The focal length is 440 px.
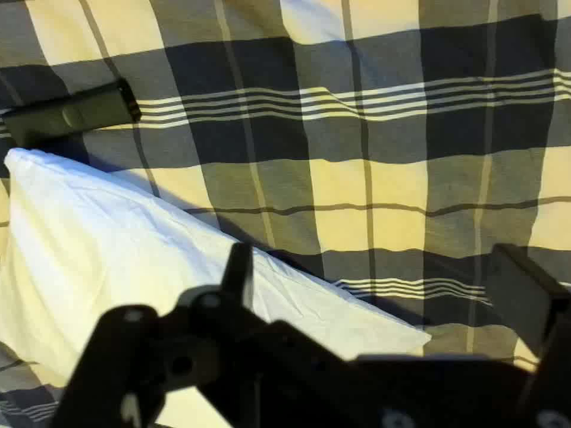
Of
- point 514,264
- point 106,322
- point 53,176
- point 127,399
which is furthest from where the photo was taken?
point 53,176

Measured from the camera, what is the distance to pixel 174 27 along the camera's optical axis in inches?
20.13

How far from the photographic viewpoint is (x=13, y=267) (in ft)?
2.22

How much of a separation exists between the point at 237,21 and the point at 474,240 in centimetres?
43.2

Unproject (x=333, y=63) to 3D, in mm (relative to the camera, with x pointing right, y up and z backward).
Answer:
(56, 176, -513)

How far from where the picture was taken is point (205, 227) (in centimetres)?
64.6

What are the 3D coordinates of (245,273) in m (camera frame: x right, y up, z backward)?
(-0.012, -0.018, -0.135)

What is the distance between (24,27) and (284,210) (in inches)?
15.69

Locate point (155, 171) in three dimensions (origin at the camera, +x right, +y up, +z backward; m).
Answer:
(-0.185, 0.061, -0.622)

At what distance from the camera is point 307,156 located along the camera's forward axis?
0.58 meters

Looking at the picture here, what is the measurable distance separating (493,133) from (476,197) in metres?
0.09

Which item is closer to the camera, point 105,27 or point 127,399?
point 127,399

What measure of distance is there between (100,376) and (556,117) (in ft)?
1.89

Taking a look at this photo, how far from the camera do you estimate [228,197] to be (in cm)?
63.2

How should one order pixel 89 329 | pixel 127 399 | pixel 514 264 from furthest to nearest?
pixel 89 329 → pixel 514 264 → pixel 127 399

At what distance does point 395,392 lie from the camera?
3.02 inches

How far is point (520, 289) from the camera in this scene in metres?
0.14

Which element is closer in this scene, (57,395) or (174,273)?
(174,273)

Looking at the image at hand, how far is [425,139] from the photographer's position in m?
0.55

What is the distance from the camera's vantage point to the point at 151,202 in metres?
0.62

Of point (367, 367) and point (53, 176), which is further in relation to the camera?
point (53, 176)

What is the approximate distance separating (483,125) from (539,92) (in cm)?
6.7

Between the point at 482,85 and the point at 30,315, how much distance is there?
29.42 inches
